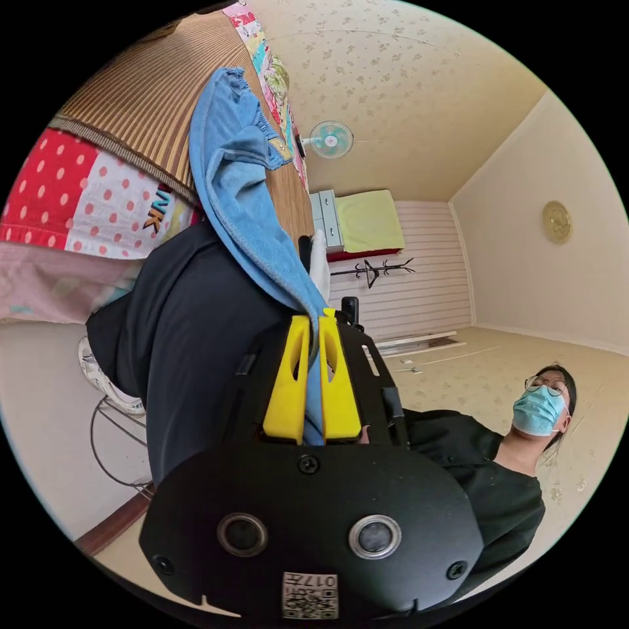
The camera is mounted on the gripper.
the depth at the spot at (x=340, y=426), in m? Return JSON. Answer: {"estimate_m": 0.063}
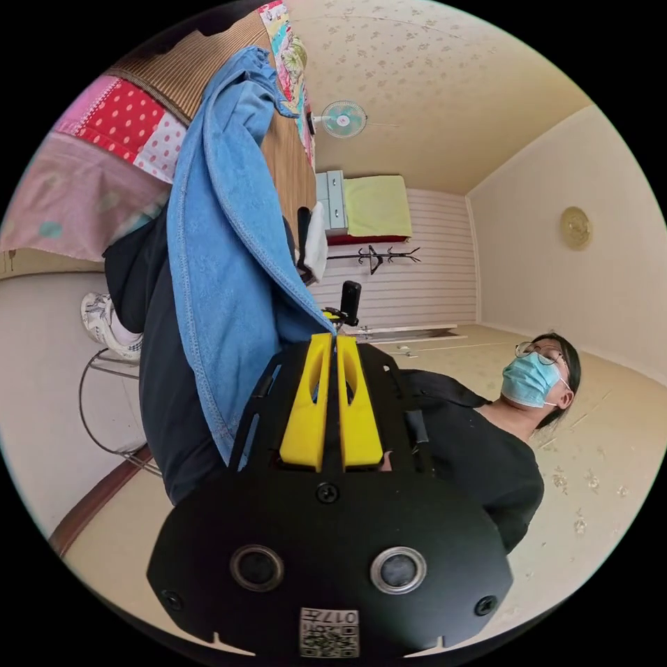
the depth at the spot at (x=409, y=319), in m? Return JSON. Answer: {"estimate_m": 3.149}
